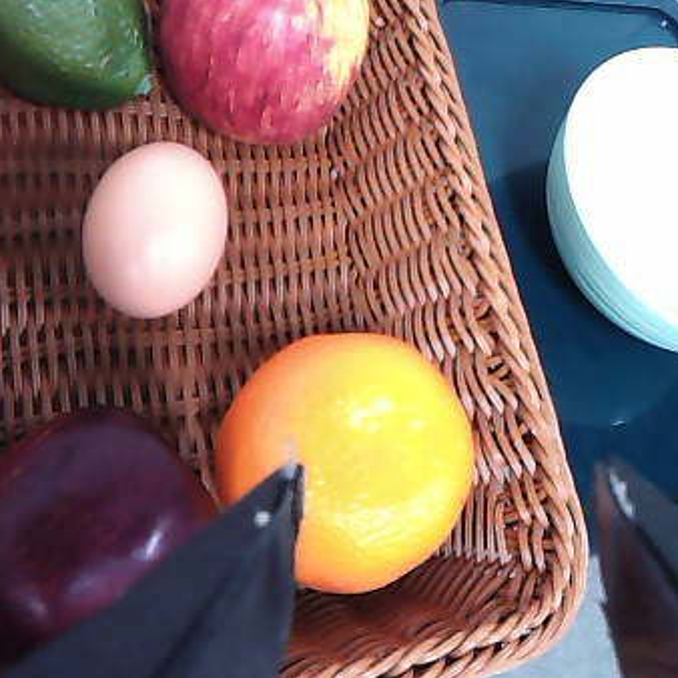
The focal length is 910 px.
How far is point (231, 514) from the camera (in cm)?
10.9
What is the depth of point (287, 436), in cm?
25.9
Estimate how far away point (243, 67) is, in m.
0.300
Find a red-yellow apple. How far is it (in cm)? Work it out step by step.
Pixel: (265, 11)
Endpoints: (163, 7), (361, 56)
Span in the image = √((361 − 163)² + (56 − 7)²) = 204 px
Real span ≈ 6.7 cm
Distance = focal length × real span / span in the image = 910 × 6.7 / 204 = 29.9 cm
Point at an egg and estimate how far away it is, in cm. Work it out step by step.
Pixel: (155, 227)
Endpoints: (155, 143), (155, 315)
Span in the image = 315 − 143 = 172 px
Real span ≈ 5.6 cm
Distance = focal length × real span / span in the image = 910 × 5.6 / 172 = 29.6 cm
